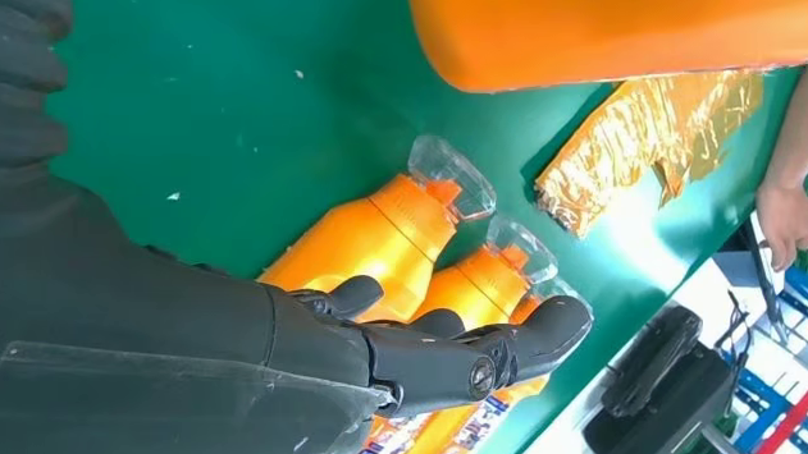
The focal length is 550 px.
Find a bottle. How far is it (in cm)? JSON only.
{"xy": [380, 237], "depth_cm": 31.8}
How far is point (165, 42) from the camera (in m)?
0.24
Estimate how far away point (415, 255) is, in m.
0.33
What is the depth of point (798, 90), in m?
0.65
